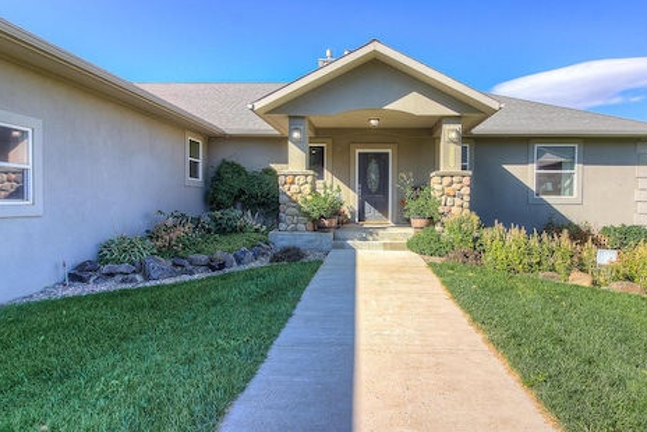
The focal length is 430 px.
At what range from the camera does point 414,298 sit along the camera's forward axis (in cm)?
568

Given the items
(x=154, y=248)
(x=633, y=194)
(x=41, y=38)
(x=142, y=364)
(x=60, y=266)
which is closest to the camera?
(x=142, y=364)

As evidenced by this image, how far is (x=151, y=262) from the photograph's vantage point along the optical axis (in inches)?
307

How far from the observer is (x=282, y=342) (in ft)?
13.5

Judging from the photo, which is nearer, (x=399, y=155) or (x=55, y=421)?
(x=55, y=421)

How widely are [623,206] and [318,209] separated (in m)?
9.37

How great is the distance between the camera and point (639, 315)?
4.85 metres

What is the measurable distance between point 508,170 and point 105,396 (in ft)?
39.4

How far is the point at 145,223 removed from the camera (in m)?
9.73

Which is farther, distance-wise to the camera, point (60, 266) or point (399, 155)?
point (399, 155)

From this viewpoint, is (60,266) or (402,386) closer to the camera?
(402,386)

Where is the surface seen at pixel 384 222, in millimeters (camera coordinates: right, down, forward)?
(1846, 193, 12766)

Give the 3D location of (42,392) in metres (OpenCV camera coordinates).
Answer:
(-1.97, 1.25, 3.14)

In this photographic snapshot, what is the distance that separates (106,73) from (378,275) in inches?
216

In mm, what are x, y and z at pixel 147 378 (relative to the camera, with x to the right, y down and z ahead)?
(-1304, 1212, 3258)

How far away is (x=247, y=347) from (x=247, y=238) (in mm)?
6246

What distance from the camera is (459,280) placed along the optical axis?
650 centimetres

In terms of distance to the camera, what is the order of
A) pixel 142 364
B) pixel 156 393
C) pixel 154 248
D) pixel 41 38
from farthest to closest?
pixel 154 248 > pixel 41 38 > pixel 142 364 > pixel 156 393

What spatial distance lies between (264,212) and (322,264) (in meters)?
4.84

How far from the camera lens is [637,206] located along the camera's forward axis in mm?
12152

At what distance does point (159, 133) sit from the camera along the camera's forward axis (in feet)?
34.1

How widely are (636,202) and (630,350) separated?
427 inches

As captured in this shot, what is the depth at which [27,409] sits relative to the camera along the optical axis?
287 centimetres
